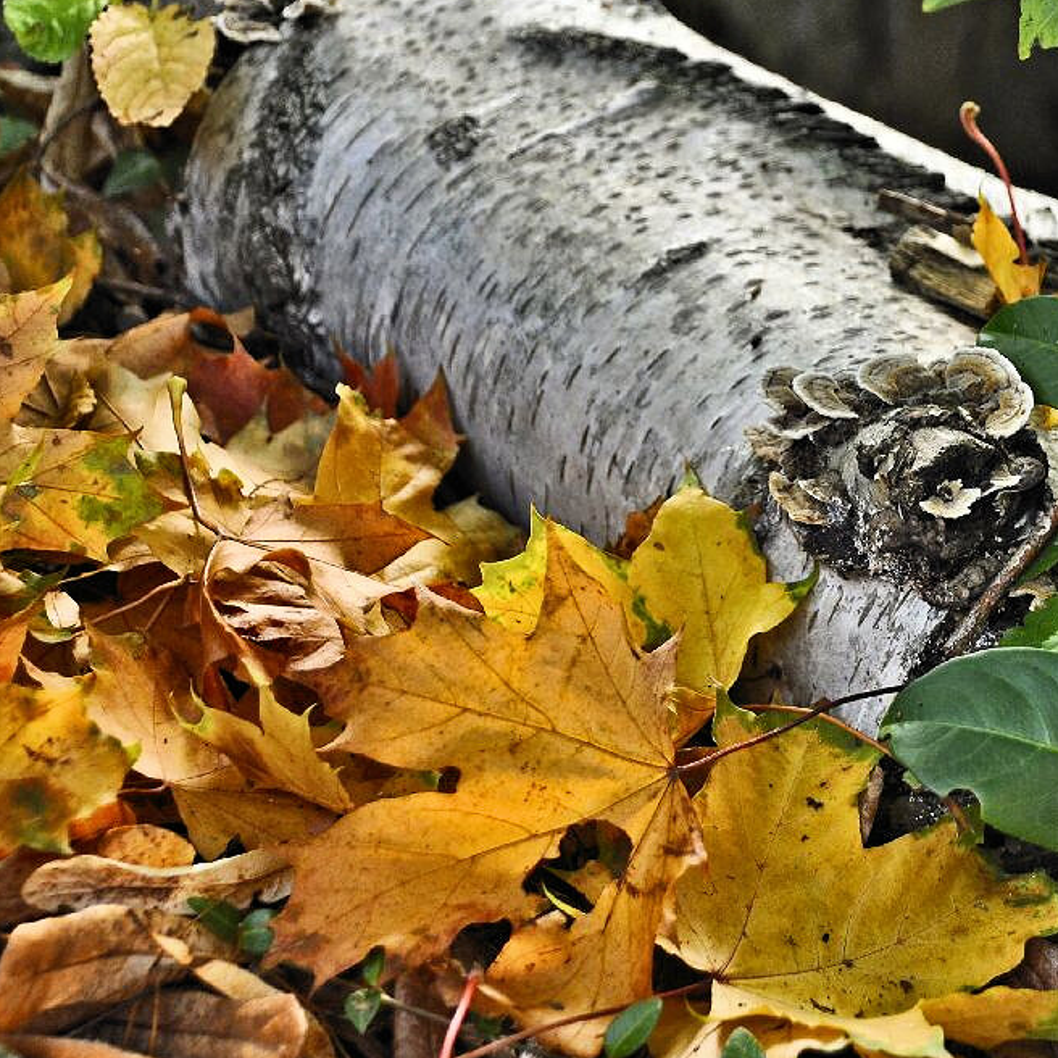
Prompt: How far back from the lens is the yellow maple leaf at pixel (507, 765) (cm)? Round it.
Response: 64 centimetres

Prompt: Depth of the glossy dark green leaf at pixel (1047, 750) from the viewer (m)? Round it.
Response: 0.60 metres

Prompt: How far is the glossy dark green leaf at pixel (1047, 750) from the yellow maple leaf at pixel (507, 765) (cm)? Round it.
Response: 17 centimetres

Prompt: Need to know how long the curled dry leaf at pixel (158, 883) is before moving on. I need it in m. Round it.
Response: 0.08 metres

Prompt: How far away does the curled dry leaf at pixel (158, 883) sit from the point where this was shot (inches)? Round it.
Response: 25 inches

